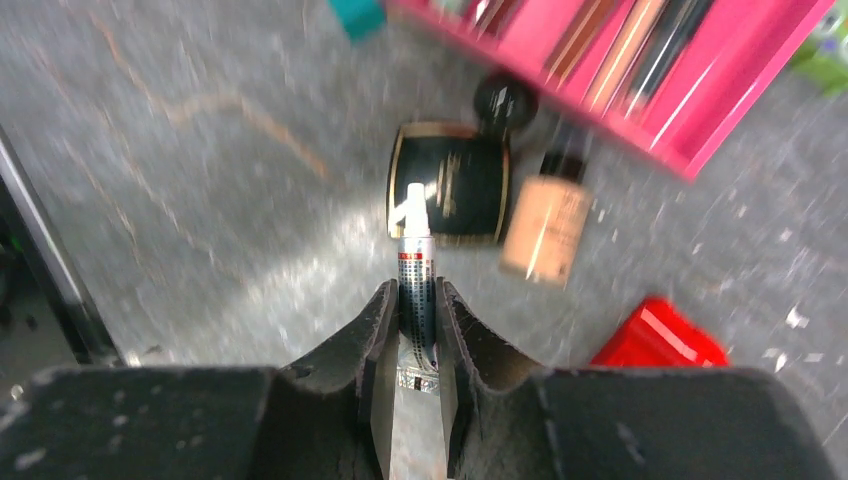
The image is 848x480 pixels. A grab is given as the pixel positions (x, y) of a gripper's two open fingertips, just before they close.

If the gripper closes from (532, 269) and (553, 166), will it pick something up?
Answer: No

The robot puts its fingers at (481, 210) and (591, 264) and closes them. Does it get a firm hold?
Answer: Yes

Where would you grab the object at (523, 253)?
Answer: [[492, 201], [594, 234]]

